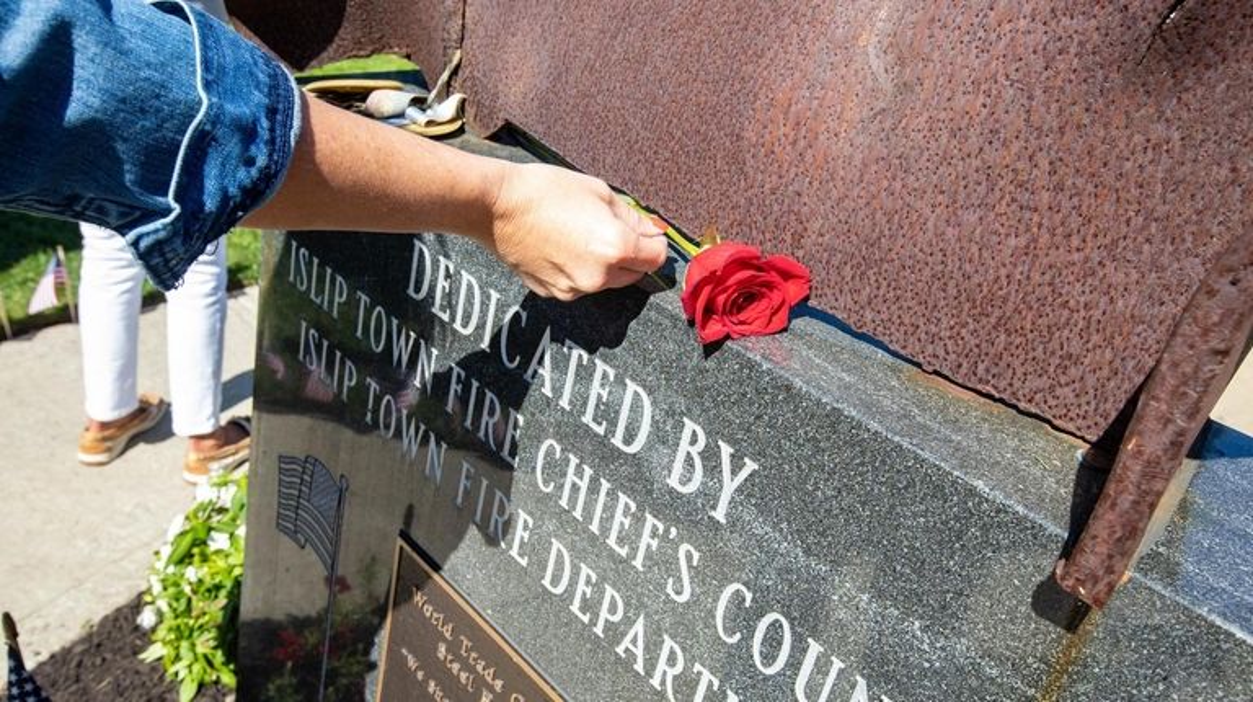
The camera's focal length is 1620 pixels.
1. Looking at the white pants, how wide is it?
33 centimetres.
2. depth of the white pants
342 centimetres.
